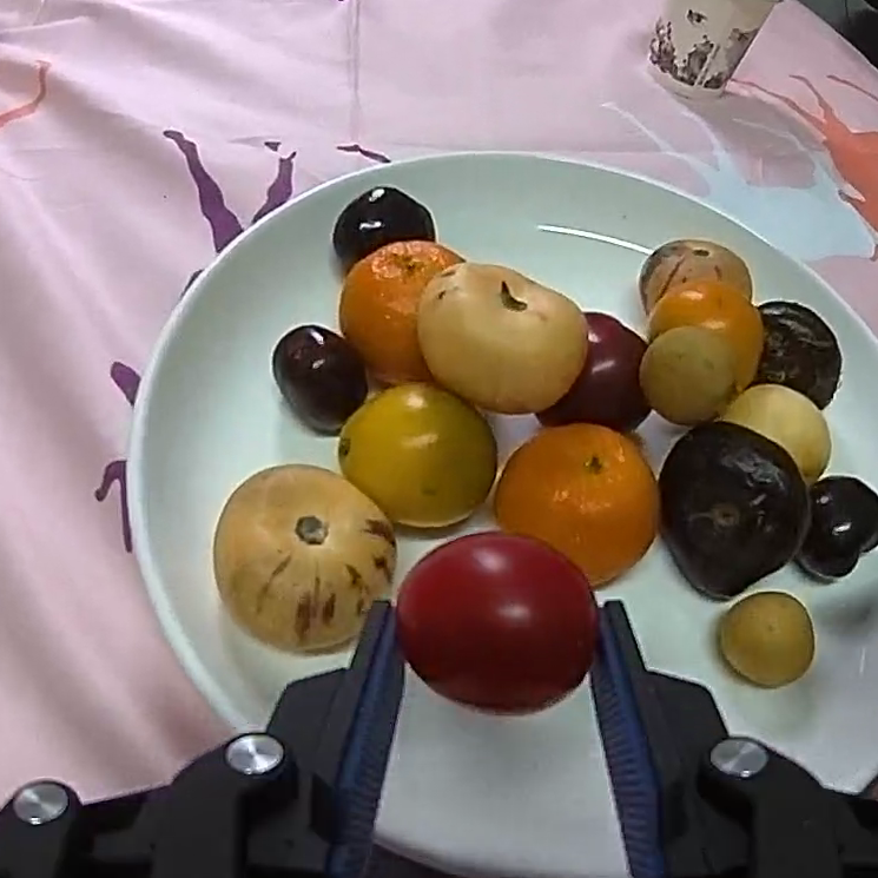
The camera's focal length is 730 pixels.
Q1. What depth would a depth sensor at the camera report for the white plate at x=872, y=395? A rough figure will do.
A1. Close to 10 in.

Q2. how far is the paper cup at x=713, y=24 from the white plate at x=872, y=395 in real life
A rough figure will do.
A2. approx 10 in

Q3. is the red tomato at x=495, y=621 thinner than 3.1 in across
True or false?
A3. true

